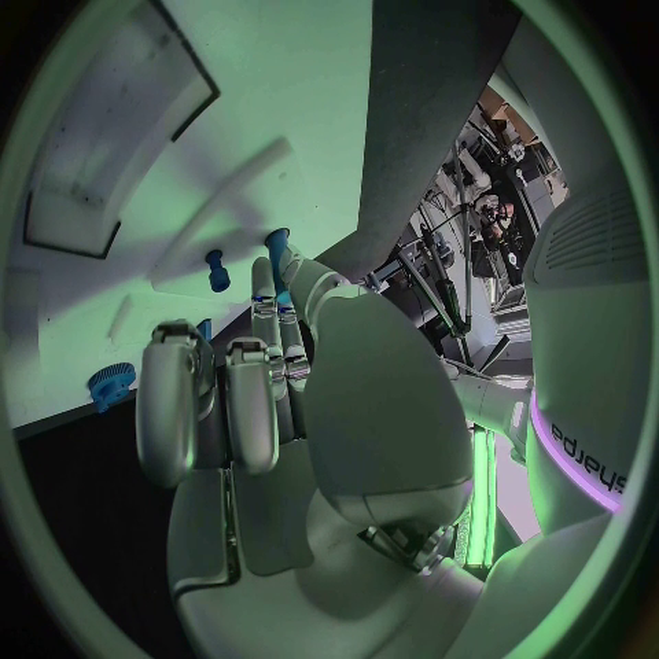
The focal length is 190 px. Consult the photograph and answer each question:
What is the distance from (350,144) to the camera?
0.329ft

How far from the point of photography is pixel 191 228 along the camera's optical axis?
80mm

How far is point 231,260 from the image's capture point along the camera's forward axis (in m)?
0.128

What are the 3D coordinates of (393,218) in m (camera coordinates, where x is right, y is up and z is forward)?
(0.114, 0.146, 0.279)

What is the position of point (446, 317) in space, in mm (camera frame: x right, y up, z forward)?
(432, 31, 579)

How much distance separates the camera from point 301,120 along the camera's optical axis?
0.225 feet

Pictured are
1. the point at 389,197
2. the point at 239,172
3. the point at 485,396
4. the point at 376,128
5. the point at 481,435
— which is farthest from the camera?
the point at 481,435

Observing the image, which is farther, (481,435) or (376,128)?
(481,435)

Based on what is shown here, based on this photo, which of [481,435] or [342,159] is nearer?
[342,159]

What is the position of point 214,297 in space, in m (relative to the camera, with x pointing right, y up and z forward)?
(-0.106, 0.024, 0.160)

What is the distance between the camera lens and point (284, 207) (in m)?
0.117

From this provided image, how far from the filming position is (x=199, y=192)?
0.068 m

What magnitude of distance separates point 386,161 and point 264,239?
12.0 cm

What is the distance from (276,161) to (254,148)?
0.049 ft

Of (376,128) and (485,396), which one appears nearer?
(376,128)

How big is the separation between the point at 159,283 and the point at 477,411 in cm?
56.7

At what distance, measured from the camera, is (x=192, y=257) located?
3.85 inches

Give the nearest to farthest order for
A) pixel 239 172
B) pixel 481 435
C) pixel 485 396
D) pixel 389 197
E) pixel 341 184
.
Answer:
pixel 239 172, pixel 341 184, pixel 389 197, pixel 485 396, pixel 481 435

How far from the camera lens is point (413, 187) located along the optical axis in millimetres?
209

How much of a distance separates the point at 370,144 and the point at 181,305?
0.182m

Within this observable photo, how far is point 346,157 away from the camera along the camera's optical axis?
0.109 metres

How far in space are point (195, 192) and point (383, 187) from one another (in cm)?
18.1

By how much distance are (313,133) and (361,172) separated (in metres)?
0.069
